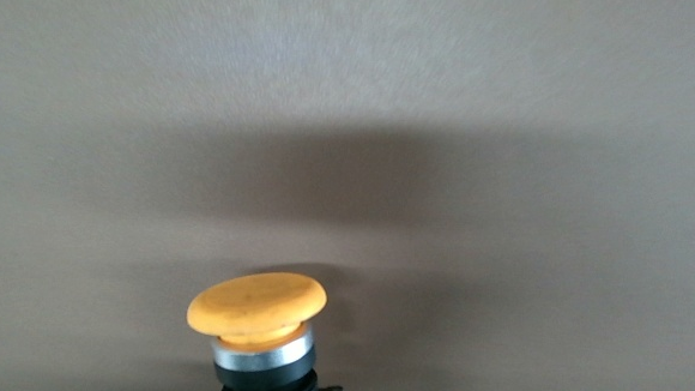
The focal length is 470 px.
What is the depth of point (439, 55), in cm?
13.7
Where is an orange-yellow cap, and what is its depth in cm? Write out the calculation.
Pixel: (254, 312)
Endpoints: (189, 325), (325, 298)
Apparent size = √((325 - 189)² + (325 - 298)²) = 139 px
Actual size ≈ 4.0 cm
Depth = focal length · actual size / apparent size = 470 · 4.0 / 139 = 13.5 cm
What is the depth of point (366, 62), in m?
0.139
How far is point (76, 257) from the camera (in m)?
0.165
